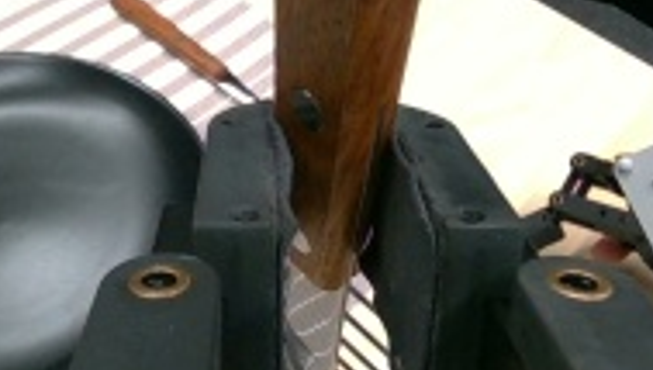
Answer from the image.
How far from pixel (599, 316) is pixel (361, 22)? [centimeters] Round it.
4 cm

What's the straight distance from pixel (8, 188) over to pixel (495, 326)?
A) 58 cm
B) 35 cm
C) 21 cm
B)

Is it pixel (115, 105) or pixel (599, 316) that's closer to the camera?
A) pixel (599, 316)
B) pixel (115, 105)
A)

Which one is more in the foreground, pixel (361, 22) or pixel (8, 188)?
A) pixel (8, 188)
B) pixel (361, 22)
B)

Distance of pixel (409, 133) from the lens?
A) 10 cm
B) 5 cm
A)

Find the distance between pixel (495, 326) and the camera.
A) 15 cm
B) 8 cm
B)

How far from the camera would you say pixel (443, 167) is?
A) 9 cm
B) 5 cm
A)

